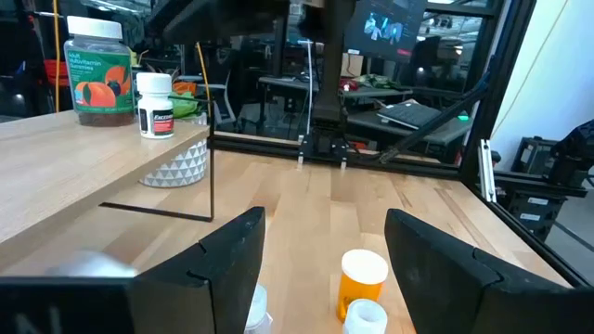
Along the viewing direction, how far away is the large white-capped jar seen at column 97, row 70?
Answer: Approx. 0.33m.
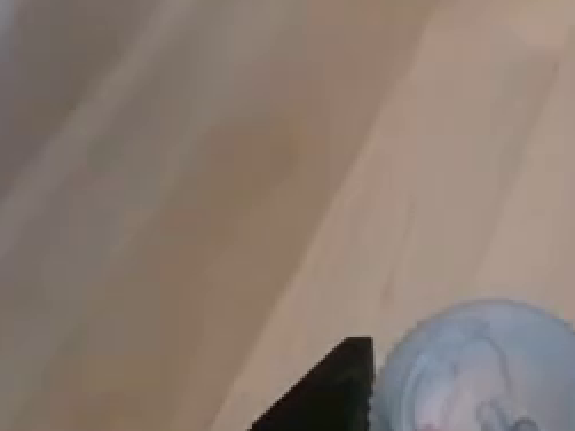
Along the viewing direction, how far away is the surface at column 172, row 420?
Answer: Approx. 0.20m.
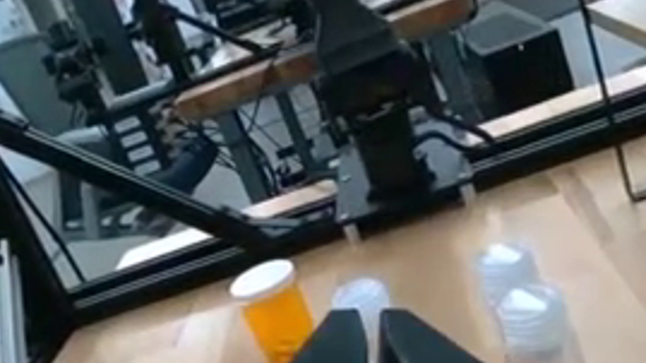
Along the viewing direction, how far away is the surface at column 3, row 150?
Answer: Approx. 0.73m.
